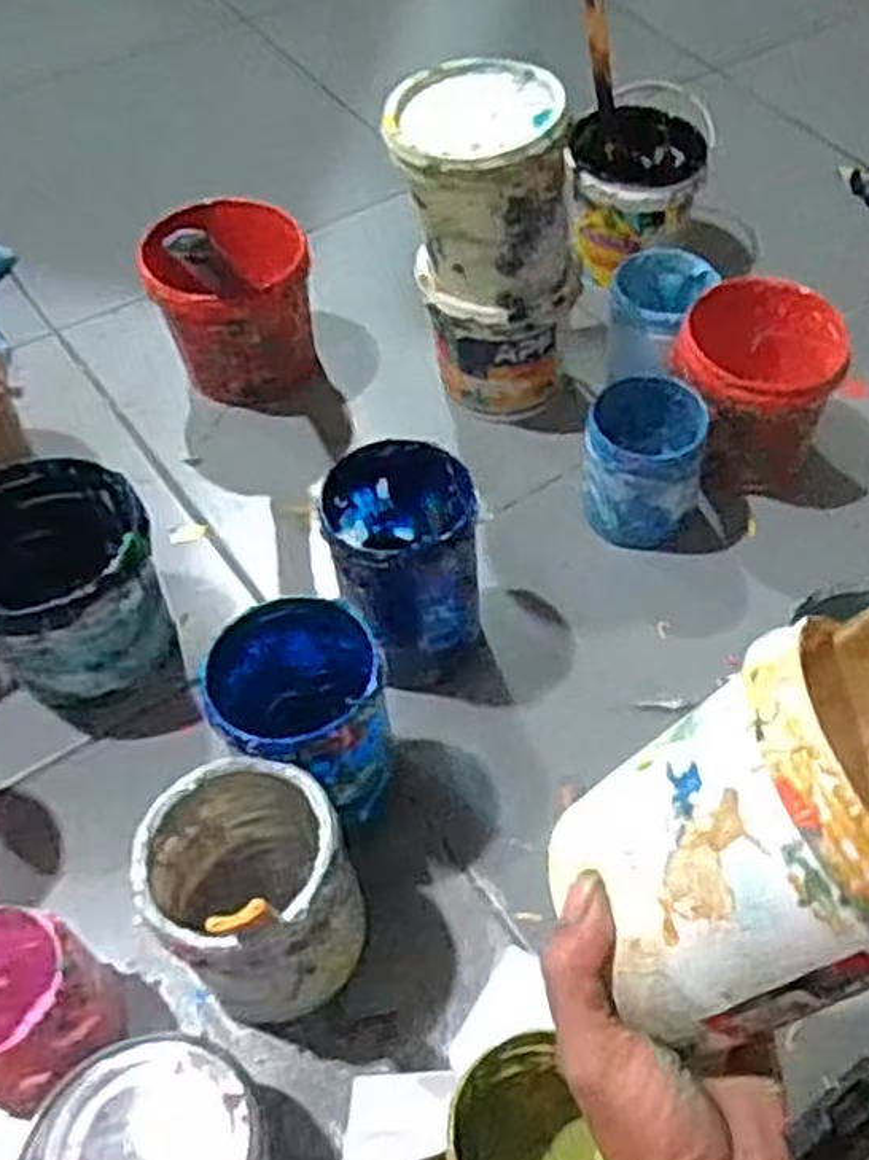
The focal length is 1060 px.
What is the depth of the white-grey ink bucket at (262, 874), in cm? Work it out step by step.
Opposite edges: (248, 756), (248, 1024)
Real size: about 14.7 cm
Size in the image = 1024 - 756 = 268 px
Depth = focal length * real size / size in the image = 1060 * 14.7 / 268 = 58.1 cm
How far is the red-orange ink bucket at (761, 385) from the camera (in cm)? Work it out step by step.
Opposite edges: (759, 275), (759, 494)
Real size: about 17.7 cm
Size in the image = 494 - 275 = 219 px
Depth = focal length * real size / size in the image = 1060 * 17.7 / 219 = 85.7 cm
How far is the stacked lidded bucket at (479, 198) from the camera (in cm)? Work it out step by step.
Opposite edges: (479, 56), (479, 305)
Real size: about 18.3 cm
Size in the image = 305 - 56 = 249 px
Depth = focal length * real size / size in the image = 1060 * 18.3 / 249 = 77.9 cm
